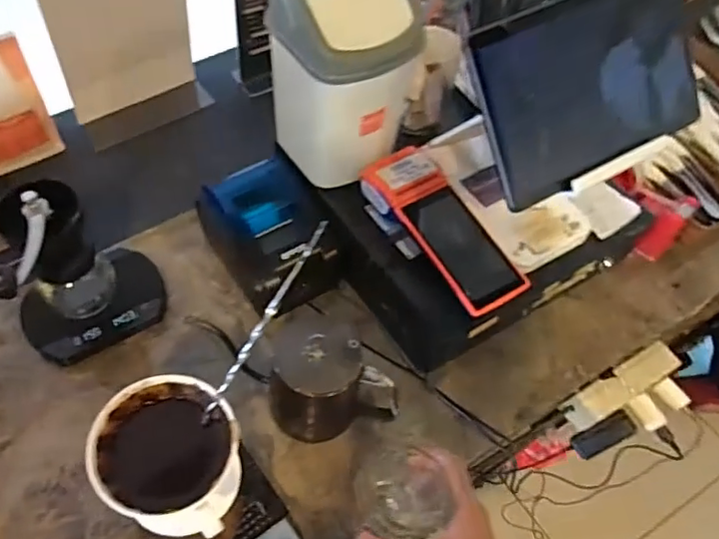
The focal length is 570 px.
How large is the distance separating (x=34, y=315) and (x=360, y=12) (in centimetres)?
53.9

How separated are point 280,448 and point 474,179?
0.40m

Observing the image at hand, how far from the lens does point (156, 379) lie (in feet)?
1.47

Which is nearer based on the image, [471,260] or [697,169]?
[471,260]

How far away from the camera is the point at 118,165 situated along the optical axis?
89.6cm

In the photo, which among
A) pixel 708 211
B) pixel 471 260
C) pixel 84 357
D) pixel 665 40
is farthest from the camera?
pixel 708 211

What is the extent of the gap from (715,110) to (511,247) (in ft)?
1.66

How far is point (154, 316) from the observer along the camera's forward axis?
0.69 m

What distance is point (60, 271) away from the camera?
623 mm

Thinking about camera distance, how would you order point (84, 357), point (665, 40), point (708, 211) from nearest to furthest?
point (665, 40)
point (84, 357)
point (708, 211)

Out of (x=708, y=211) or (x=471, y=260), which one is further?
(x=708, y=211)

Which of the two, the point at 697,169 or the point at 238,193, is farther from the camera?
the point at 697,169

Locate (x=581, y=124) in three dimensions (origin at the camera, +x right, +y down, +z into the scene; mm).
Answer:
(199, -130, 571)

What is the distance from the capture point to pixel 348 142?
687 mm

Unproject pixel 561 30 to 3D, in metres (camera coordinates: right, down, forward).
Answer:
(0.167, -0.201, 0.538)

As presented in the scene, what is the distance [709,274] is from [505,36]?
0.51 meters

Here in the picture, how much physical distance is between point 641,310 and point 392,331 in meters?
0.33

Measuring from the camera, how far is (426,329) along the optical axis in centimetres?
65.7

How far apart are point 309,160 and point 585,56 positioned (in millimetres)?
296

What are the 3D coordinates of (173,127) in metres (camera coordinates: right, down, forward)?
(-0.301, -0.226, 0.907)

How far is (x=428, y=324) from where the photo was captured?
2.151ft

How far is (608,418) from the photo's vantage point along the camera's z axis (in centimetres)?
73.0

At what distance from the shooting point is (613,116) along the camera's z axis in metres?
0.59
